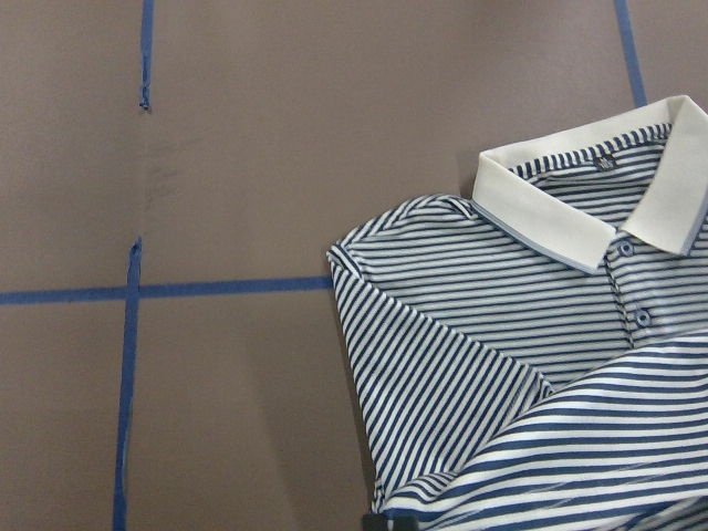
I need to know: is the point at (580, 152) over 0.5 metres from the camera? no
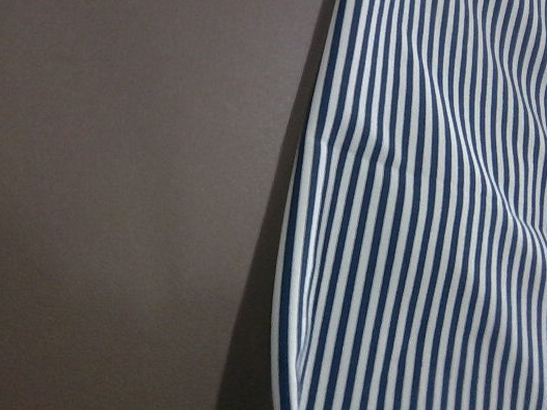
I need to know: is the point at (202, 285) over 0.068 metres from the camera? yes
